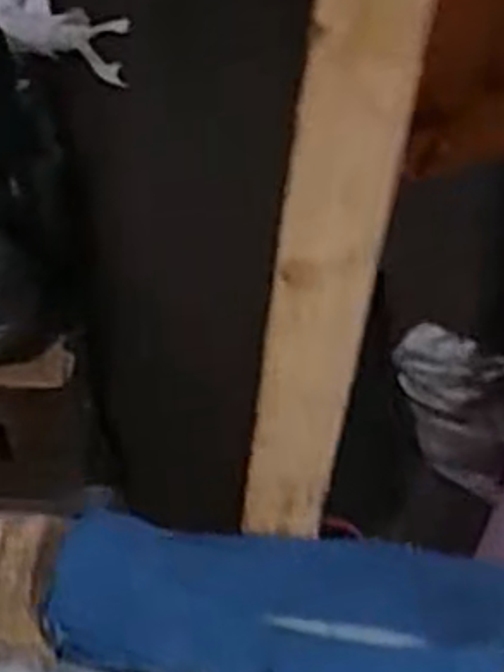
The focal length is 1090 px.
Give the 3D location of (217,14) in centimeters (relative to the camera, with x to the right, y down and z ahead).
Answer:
(-3.9, -35.5, 121.9)

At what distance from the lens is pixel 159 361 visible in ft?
4.743

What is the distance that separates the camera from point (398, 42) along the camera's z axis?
1.147 ft

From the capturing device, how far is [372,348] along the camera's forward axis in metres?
1.517

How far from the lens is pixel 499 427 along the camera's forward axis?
1.517 metres

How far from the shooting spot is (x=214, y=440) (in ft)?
4.854

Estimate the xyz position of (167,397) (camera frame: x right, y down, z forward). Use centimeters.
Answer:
(-11.4, 8.3, 146.1)

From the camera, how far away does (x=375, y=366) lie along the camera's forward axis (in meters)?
1.546

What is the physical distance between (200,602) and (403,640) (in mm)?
95

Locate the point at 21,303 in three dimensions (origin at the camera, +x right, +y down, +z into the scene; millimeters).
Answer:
(-282, -40, 1325)

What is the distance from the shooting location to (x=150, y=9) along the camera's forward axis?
1210 millimetres

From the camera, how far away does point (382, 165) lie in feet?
1.266

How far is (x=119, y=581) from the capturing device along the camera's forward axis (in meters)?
0.513

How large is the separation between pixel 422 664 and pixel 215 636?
0.094m
